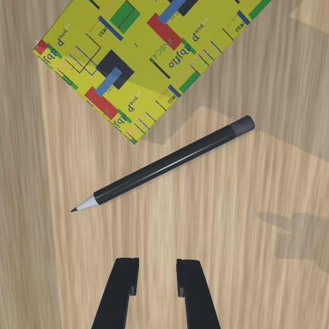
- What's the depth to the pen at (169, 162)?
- 20.6 cm
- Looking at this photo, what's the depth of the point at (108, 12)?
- 17.0 cm
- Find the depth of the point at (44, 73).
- 19.9 cm
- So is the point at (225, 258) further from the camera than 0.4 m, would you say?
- no
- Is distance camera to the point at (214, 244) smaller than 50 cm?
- yes
